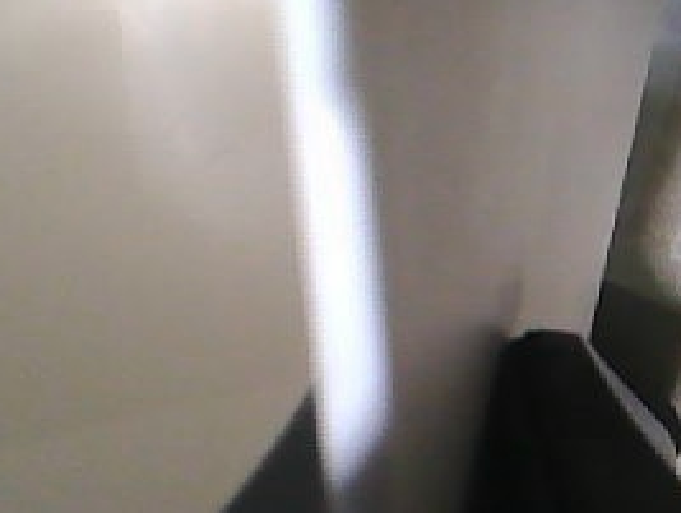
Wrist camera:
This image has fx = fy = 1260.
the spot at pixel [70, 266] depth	0.36 m
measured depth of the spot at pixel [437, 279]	0.09 m
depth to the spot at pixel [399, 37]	0.08 m
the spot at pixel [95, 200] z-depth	0.39 m
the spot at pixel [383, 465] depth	0.09 m
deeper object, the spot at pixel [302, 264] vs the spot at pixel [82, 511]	the spot at pixel [302, 264]
